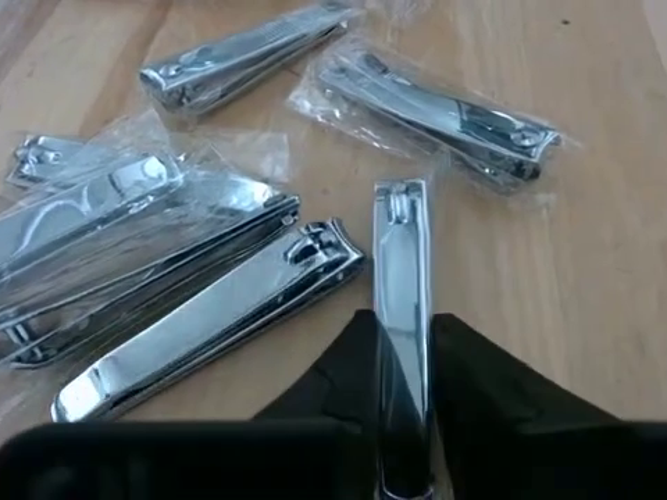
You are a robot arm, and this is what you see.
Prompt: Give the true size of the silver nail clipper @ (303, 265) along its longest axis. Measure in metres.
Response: 0.068

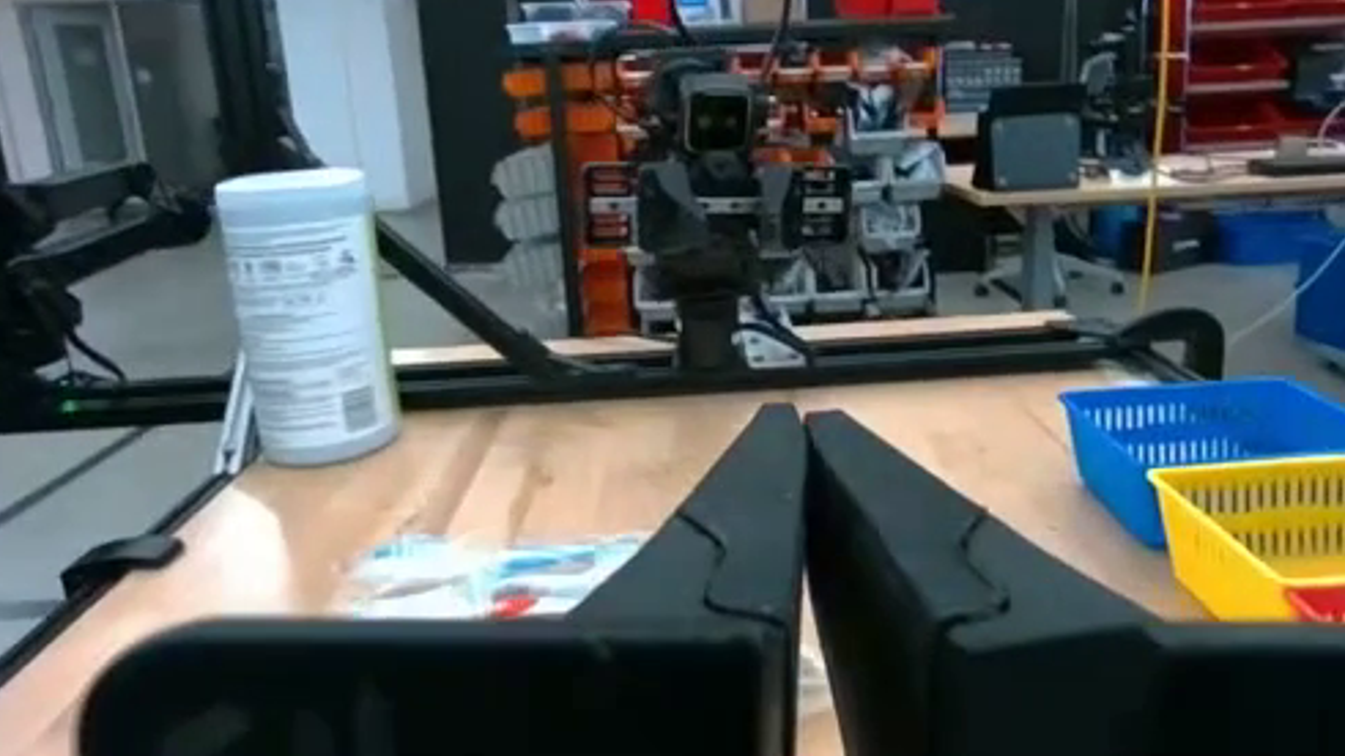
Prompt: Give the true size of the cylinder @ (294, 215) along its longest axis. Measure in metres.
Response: 0.211

